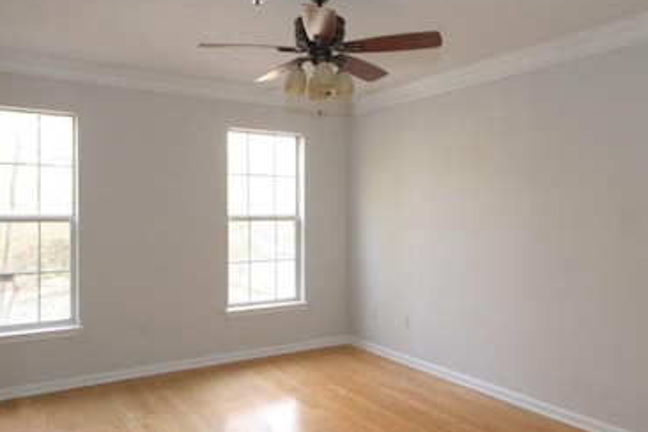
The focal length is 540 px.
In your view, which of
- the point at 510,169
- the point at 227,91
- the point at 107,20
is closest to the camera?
the point at 107,20

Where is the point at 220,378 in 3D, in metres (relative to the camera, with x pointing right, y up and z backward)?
(-0.87, -1.35, -4.51)

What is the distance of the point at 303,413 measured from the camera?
375 cm

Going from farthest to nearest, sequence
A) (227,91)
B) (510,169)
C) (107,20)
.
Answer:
(227,91), (510,169), (107,20)

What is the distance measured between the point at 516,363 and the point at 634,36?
234 cm

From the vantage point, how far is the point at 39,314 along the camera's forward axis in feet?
13.8

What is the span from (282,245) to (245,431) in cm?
223

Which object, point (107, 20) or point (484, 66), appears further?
point (484, 66)

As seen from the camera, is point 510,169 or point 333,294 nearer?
point 510,169

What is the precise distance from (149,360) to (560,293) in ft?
10.8

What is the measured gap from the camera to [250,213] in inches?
204

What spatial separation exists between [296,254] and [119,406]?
2.22 m

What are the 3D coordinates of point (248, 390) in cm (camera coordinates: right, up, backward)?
(-59, -136, -421)

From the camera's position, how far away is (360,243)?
555cm

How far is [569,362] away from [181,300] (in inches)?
123

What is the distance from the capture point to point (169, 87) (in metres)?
4.62

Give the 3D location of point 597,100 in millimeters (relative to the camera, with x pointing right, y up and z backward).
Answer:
(1763, 749, -3465)

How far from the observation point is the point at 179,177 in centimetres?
470

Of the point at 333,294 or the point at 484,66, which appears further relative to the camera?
the point at 333,294

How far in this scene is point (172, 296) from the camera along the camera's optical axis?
15.4 ft

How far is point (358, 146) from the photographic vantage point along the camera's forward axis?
554cm

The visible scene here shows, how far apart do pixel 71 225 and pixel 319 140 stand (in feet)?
8.07

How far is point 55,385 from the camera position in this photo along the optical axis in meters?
4.19
